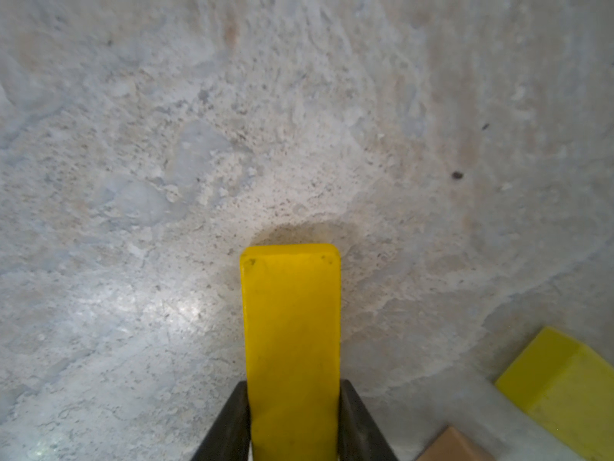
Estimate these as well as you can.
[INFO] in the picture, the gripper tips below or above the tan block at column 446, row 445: above
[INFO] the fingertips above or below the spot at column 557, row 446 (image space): above
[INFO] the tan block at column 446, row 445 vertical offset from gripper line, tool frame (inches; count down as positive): 1
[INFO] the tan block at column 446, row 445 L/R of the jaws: right
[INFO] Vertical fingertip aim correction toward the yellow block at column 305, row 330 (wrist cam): up
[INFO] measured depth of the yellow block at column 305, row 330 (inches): 3
